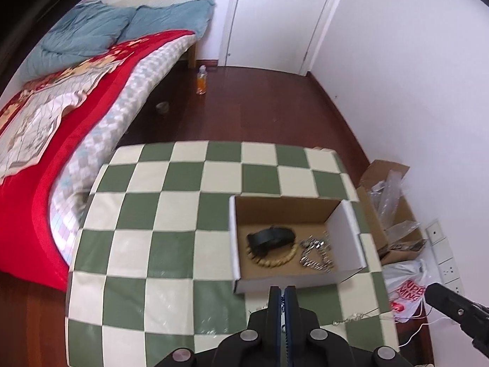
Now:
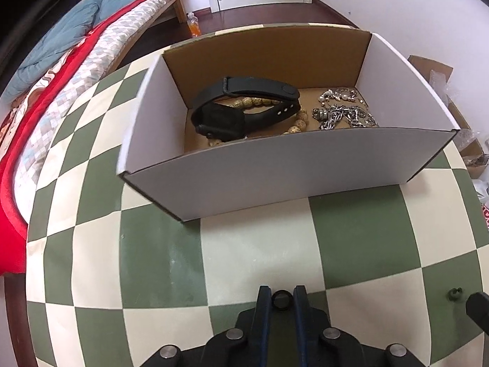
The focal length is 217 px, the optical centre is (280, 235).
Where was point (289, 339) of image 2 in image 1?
[283, 350]
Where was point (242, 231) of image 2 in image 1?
[264, 301]
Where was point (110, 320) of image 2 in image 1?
[181, 341]
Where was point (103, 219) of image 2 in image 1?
[176, 280]
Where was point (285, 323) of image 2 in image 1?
[282, 342]
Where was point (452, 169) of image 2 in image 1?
[371, 272]
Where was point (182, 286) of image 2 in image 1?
[234, 324]
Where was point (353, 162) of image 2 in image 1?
[317, 279]
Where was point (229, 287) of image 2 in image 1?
hidden
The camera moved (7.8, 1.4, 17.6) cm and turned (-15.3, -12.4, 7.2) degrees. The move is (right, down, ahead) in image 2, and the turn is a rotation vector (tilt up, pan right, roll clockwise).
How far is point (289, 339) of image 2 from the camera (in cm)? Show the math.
Same point in image 1: (283, 350)
Lens distortion: too large to triangulate
Depth by eye ≈ 12.6 cm
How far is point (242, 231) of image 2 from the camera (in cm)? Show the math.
Same point in image 1: (264, 301)
Lens distortion: small
With the camera's turn undone = (264, 301) rotated by (15.3, 12.4, -7.2) degrees = (316, 240)
Parallax in x = 316 − 242 = 74 px
Pixels from centre = 316 − 280 = 36 px
Depth = (focal length × move right − pixels from centre × move ahead) ÷ parallax = (217 × 7.8 − 36 × 17.6) ÷ 74 = (1692.6 − 633.6) ÷ 74 = 1059 ÷ 74 = 14.3 cm
